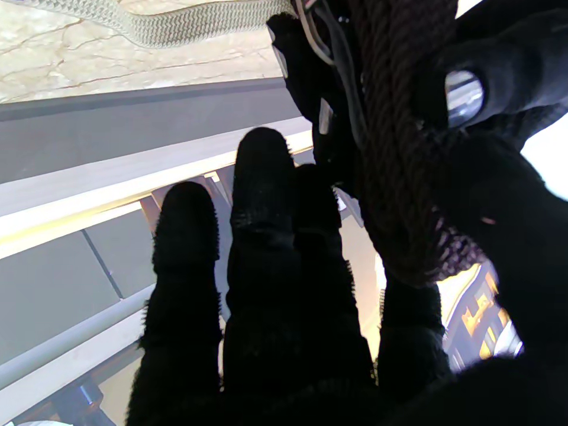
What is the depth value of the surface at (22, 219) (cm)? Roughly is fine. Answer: Roughly 34 cm from the viewpoint.
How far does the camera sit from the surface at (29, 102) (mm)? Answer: Approximately 384 mm.
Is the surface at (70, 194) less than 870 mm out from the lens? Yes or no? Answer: Yes
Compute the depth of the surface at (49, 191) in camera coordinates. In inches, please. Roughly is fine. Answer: About 14 in from the camera.
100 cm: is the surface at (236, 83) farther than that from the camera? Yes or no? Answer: No
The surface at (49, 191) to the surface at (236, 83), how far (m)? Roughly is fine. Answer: I get 0.33 m.
